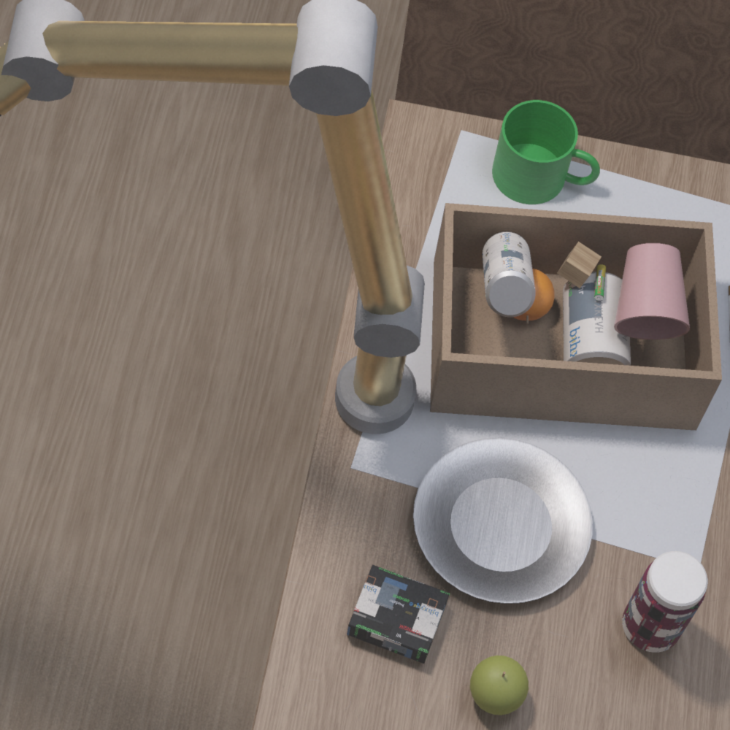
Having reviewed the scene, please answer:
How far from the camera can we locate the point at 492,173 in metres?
2.23

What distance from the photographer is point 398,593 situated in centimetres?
193.4

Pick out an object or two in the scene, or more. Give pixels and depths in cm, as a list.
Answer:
- plate (503, 520): 201.1 cm

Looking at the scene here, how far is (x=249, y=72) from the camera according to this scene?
1582mm

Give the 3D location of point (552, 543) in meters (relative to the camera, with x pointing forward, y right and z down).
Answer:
(2.000, 0.202, 0.192)

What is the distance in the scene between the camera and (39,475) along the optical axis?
301.1cm

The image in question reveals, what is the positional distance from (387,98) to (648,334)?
1.46m

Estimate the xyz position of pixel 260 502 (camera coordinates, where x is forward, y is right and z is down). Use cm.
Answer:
(301.8, -16.9, 22.3)

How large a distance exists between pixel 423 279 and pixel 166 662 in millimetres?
1171

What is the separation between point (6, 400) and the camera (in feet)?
10.08

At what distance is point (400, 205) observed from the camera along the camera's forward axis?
2.20m

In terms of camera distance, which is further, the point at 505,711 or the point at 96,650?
the point at 96,650

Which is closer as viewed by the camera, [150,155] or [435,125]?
[435,125]

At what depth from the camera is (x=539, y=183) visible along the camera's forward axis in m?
2.18

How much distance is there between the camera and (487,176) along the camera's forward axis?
2233 millimetres

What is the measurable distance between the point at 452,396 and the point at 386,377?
9.8 cm

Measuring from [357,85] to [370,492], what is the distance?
0.62 metres

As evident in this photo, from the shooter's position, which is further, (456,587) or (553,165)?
(553,165)
